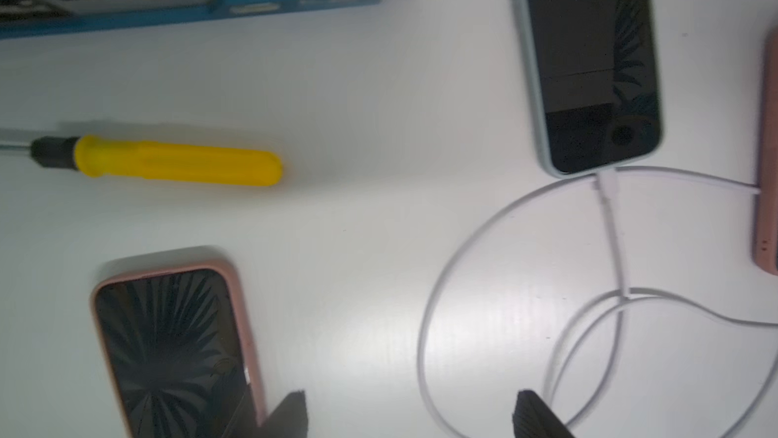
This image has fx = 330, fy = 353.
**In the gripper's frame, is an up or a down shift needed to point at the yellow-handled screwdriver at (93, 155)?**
up

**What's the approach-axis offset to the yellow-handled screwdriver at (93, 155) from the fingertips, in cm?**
~9.2 centimeters

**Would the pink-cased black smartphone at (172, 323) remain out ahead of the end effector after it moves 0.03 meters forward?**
yep

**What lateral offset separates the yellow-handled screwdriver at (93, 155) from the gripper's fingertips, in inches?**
left 6.0 inches

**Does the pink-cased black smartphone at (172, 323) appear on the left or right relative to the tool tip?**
left

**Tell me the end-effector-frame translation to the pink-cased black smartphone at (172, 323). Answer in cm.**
left 13.0 centimeters, down 4.3 centimeters, forward 7.5 centimeters

